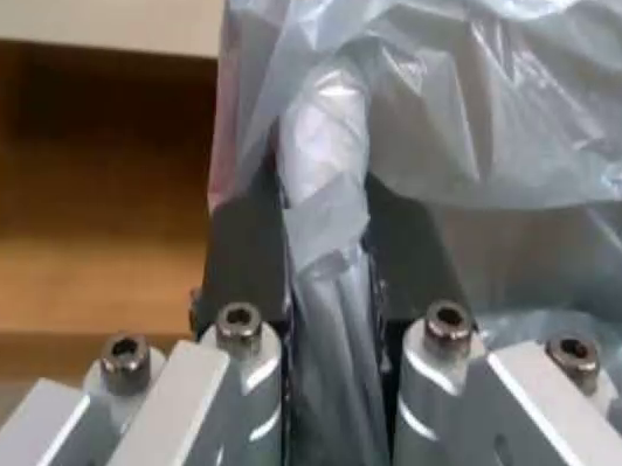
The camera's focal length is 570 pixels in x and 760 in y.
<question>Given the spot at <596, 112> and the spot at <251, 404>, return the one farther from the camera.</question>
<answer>the spot at <596, 112></answer>
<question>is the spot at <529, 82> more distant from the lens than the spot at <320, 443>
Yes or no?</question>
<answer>yes</answer>
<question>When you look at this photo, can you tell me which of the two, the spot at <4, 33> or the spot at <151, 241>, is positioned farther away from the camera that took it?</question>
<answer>the spot at <151, 241></answer>
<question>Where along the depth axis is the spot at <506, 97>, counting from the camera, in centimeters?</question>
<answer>13.7 centimetres</answer>
